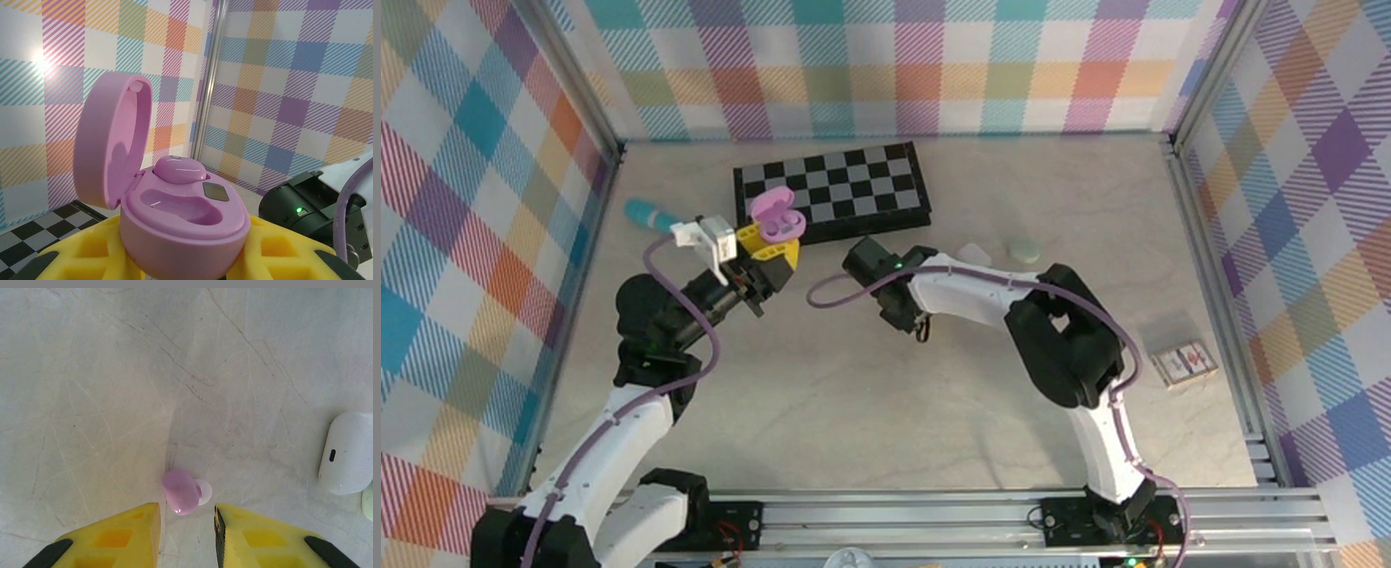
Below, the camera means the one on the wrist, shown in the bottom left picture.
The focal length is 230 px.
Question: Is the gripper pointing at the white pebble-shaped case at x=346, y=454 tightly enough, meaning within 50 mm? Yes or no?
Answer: No.

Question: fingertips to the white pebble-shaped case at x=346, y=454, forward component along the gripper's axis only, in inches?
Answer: 2.2

